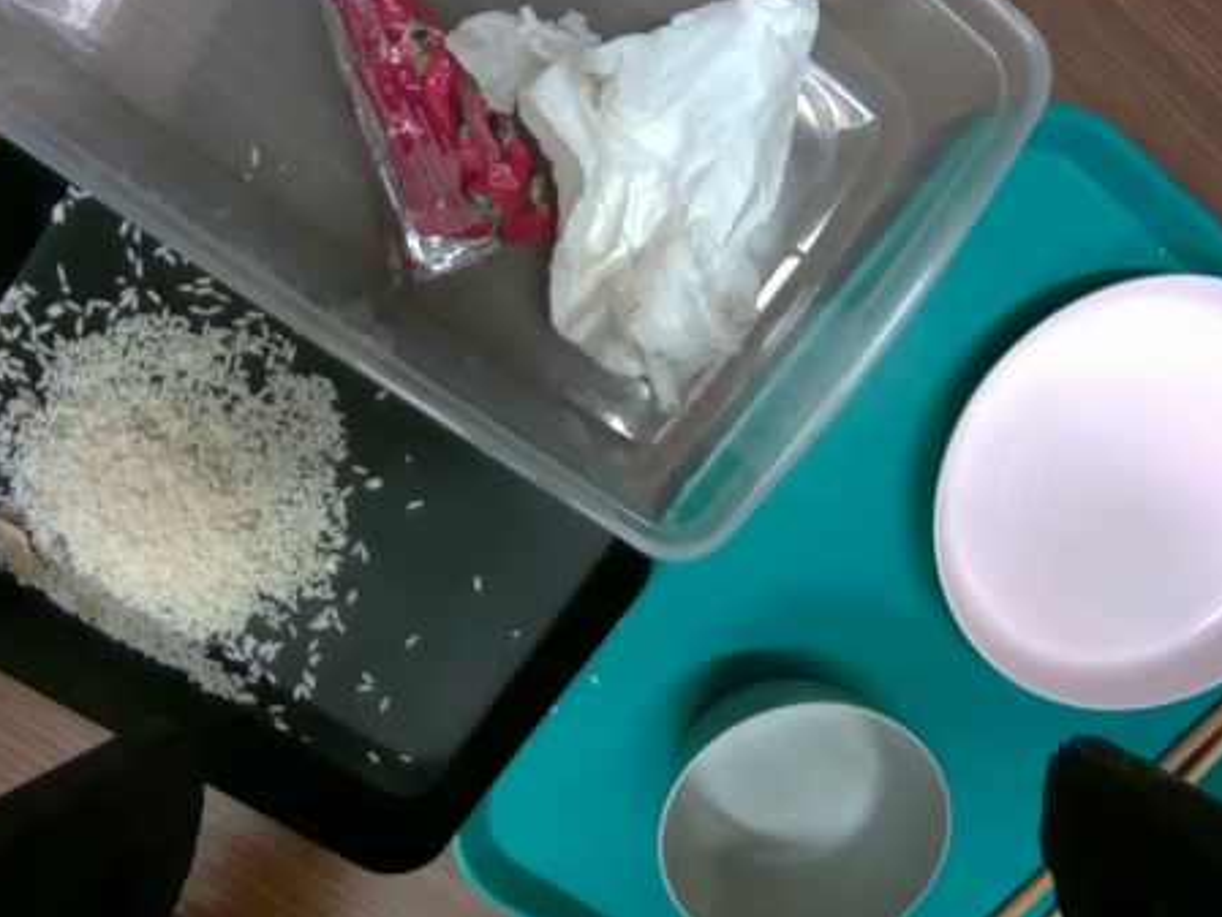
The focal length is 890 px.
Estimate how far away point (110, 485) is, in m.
0.353
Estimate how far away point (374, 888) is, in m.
0.408
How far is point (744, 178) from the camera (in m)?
0.305
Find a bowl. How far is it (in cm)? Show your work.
Position in the image: (806, 806)
Endpoints: (665, 812), (948, 812)
Span in the image = 948 - 665 = 283 px
Actual span ≈ 11.9 cm
Distance = focal length · actual span / span in the image = 890 · 11.9 / 283 = 37.4 cm
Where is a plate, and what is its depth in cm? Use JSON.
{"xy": [1152, 472], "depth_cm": 38.3}
